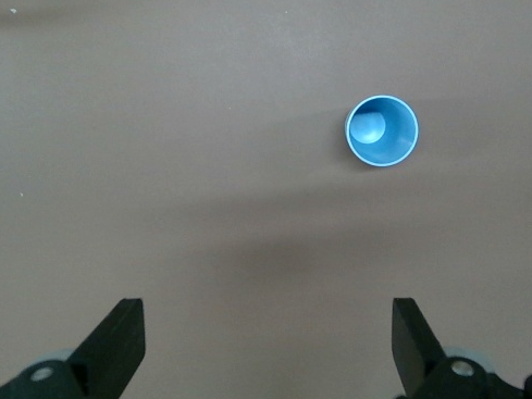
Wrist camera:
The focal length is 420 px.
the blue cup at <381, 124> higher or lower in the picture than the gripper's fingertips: Higher.
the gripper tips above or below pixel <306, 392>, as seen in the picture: Above.
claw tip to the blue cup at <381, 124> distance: 426 millimeters.
